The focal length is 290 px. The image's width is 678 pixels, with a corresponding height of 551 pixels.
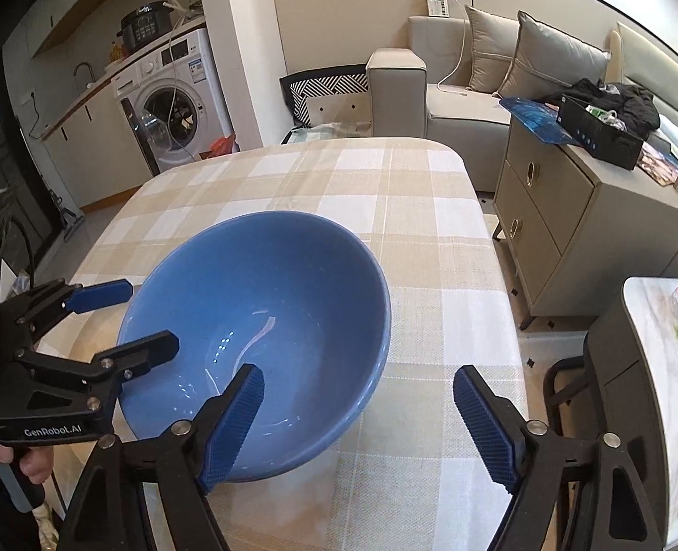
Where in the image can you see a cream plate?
[88,341]

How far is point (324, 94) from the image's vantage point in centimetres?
146.3

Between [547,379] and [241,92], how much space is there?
1.502 meters

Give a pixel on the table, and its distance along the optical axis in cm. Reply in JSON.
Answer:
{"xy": [393, 190], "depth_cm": 37.1}

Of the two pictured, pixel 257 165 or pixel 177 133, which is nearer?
pixel 257 165

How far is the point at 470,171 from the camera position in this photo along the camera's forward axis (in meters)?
0.955

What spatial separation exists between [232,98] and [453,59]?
3.496 ft

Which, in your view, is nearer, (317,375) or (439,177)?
(317,375)

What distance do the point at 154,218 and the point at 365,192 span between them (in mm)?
374

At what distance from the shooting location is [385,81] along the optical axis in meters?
0.745

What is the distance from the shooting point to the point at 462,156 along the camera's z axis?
0.910 m

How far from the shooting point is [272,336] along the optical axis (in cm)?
21.0

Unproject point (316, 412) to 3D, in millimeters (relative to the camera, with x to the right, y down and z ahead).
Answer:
(-15, 85, 165)

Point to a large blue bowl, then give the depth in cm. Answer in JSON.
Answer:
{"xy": [270, 299], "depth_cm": 21.6}

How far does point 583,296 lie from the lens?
0.478m

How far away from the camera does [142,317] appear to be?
0.161 m

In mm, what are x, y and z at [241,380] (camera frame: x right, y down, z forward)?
(-37, 38, 98)

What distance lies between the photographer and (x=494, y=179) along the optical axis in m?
0.949

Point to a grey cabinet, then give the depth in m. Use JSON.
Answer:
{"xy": [577, 214], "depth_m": 0.367}

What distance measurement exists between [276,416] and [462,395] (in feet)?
0.411

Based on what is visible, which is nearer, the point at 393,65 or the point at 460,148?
the point at 393,65
